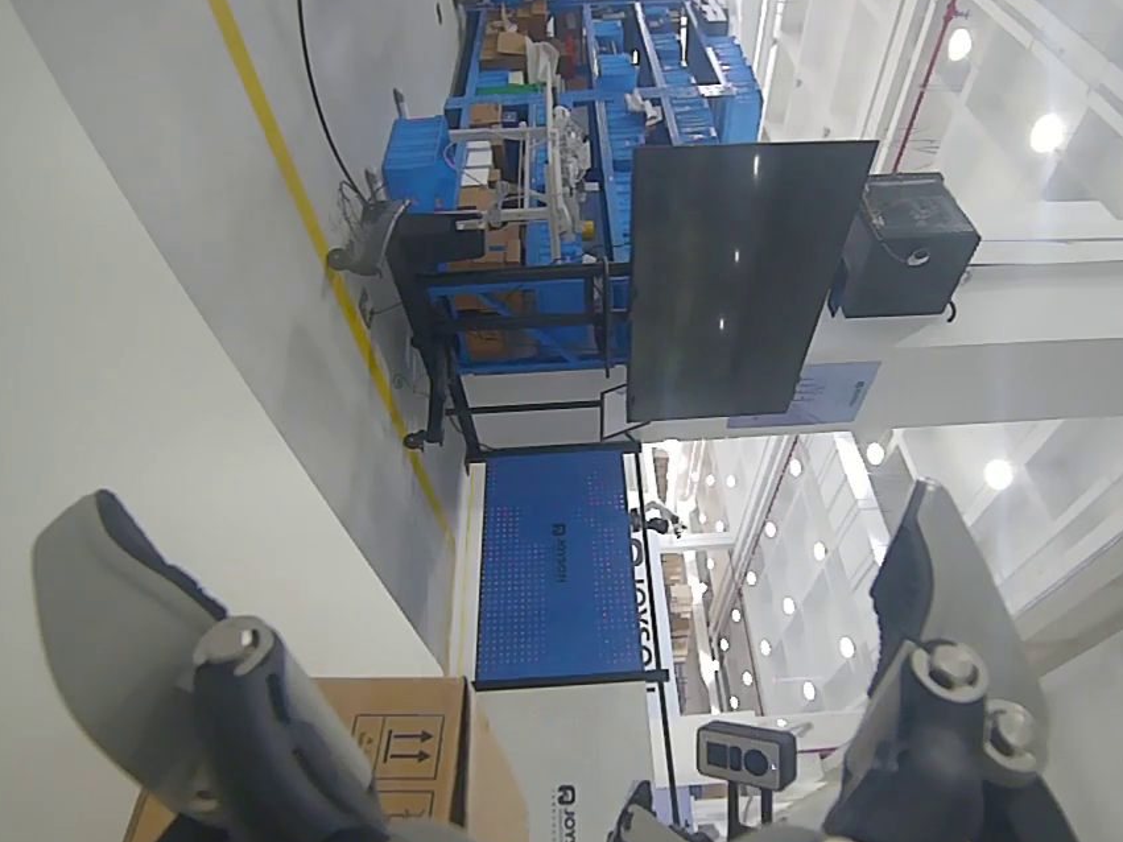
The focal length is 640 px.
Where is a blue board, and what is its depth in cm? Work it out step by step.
Location: (560, 614)
Opposite edges: (481, 573), (631, 560)
Apparent size = √((631 - 481)² + (573 - 560)²) = 151 px
Physical size ≈ 85.5 cm
Distance from the camera = focal length · physical size / apparent size = 640 · 85.5 / 151 = 362.4 cm
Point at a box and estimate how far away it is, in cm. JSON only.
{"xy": [461, 779], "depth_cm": 30.6}
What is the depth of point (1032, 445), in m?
4.642
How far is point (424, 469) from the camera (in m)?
3.077
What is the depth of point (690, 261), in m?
2.354
